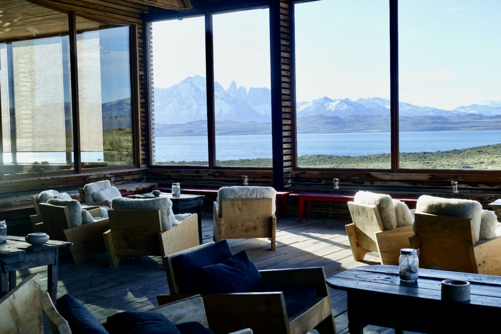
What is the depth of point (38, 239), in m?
5.091
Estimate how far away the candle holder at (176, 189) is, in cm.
821.0
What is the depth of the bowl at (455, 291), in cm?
318.6
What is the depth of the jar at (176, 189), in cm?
821.0
